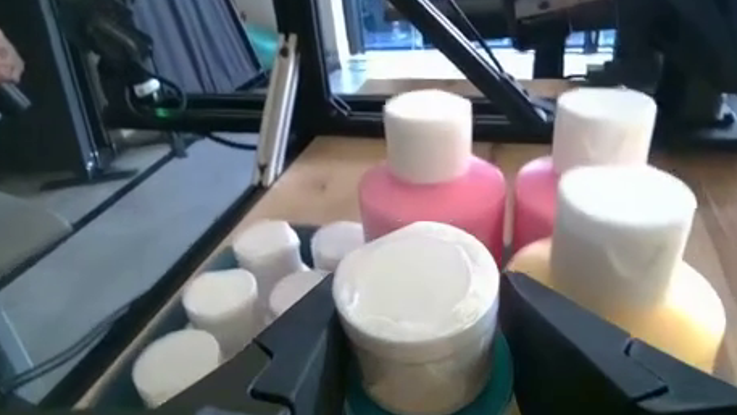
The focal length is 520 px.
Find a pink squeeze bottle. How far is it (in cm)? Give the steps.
Pixel: (434, 184)
Opposite edges: (383, 161), (506, 182)
Size in pixels = sqrt((506 - 383)^2 + (182 - 161)^2) = 125 px
Physical size ≈ 4.2 cm
Distance = focal length * physical size / size in pixels = 520 * 4.2 / 125 = 17.5 cm
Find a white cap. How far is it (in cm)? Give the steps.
Pixel: (428, 115)
Opposite edges: (386, 136), (471, 136)
Size in pixels = 471 - 386 = 85 px
Physical size ≈ 2.7 cm
Distance = focal length * physical size / size in pixels = 520 * 2.7 / 85 = 16.5 cm
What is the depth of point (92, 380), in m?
0.294
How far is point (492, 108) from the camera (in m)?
0.521
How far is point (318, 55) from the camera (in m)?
0.511
